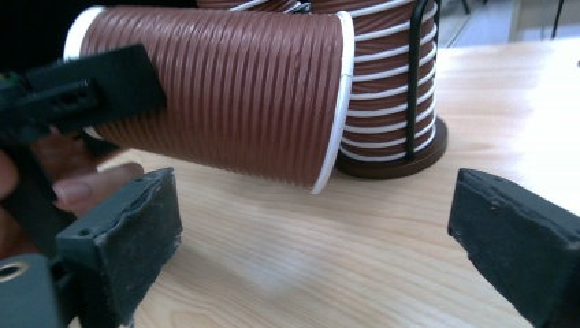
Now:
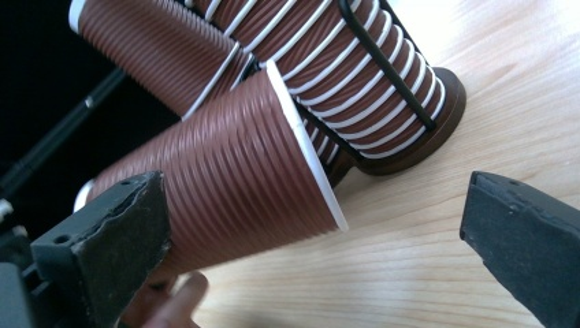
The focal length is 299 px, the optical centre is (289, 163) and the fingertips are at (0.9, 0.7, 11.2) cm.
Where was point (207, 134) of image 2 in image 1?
[259, 36]
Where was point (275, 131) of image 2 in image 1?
[325, 68]
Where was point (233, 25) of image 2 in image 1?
out of view
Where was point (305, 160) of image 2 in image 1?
[334, 110]
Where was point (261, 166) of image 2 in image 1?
[295, 90]
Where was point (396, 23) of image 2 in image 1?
[434, 59]
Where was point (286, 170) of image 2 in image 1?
[314, 107]
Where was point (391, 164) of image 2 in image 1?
[361, 169]
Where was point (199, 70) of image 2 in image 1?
out of view
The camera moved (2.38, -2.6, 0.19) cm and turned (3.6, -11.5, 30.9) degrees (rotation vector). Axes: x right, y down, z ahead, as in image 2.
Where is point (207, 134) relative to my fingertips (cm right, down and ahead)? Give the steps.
Match in image 1: (259, 36)
Lens distortion: small
Without the rotation = (259, 36) rotated by (-3.6, 11.5, -30.9) degrees = (263, 75)
Shift in y = 75 − 134 = -59 px
Pixels from centre = 75 − 163 = -88 px
Depth = (focal length × move down − pixels from centre × move ahead) ÷ shift = (299 × (-2.6) − (-88) × 0.19) ÷ (-59) = (-777.4 − (-16.72)) ÷ (-59) = -760.68 ÷ (-59) = 12.9 cm
Right of the camera = (x − centre x) × depth ÷ focal length = (207 − 289) × 12.9 ÷ 299 = -3.5 cm
Down from the camera = (y − centre y) × depth ÷ focal length = (134 − 163) × 12.9 ÷ 299 = -1.3 cm
Offset = (right, down, depth) − fingertips = (-3.5, -1.3, 12.9) − (0.9, 0.7, 11.2) = (-4.4, -2.0, 1.7) cm
Between the fingers? no
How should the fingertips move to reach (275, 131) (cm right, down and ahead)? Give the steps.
Match in image 1: (325, 68)
Lens distortion: small
Without the rotation = (325, 68) rotated by (-3.6, 11.5, -30.9) degrees = (333, 64)
Shift in y = 64 − 131 = -67 px
Pixels from centre = 64 − 163 = -99 px
Depth = (focal length × move down − pixels from centre × move ahead) ÷ shift = (299 × (-2.6) − (-99) × 0.19) ÷ (-67) = (-777.4 − (-18.81)) ÷ (-67) = -758.59 ÷ (-67) = 11.3 cm
Right of the camera = (x − centre x) × depth ÷ focal length = (275 − 289) × 11.3 ÷ 299 = -0.5 cm
Down from the camera = (y − centre y) × depth ÷ focal length = (131 − 163) × 11.3 ÷ 299 = -1.2 cm
Offset = (right, down, depth) − fingertips = (-0.5, -1.2, 11.3) − (0.9, 0.7, 11.2) = (-1.4, -1.9, 0.1) cm
Between the fingers? maybe
